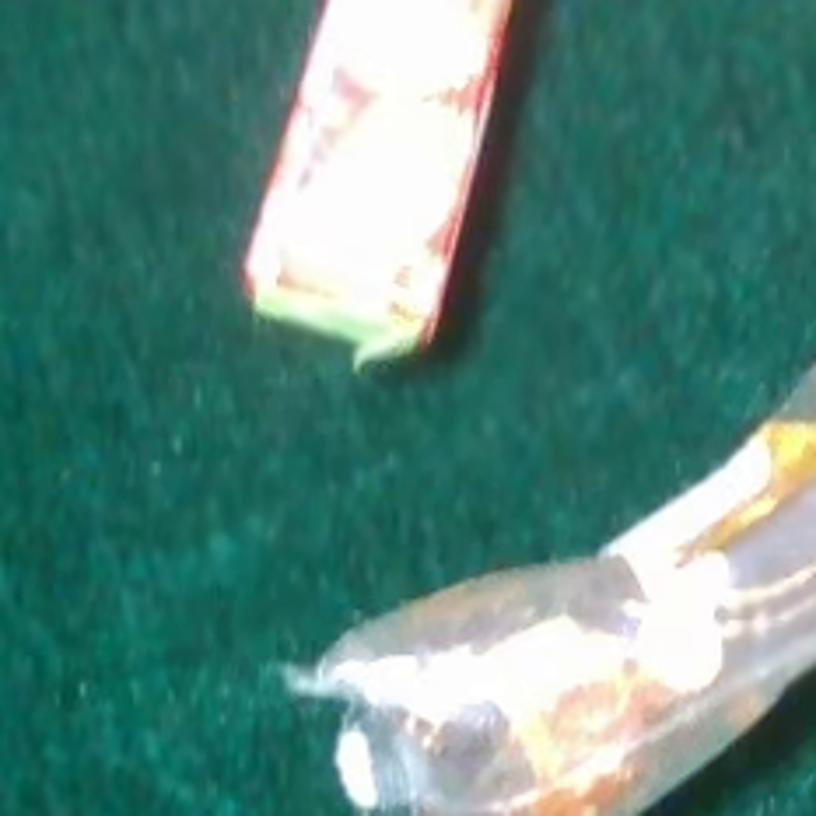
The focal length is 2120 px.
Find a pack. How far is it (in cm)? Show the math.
Position in the image: (408, 64)
Endpoints: (314, 46), (494, 92)
Apparent span = √((494 − 314)² + (92 − 46)²) = 186 px
Real span ≈ 2.8 cm
Distance = focal length × real span ÷ apparent span = 2120 × 2.8 ÷ 186 = 31.9 cm
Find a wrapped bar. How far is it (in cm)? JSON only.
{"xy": [726, 572], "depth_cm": 28.8}
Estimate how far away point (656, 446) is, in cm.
33.4
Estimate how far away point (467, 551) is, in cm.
33.2
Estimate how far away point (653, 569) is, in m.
0.291
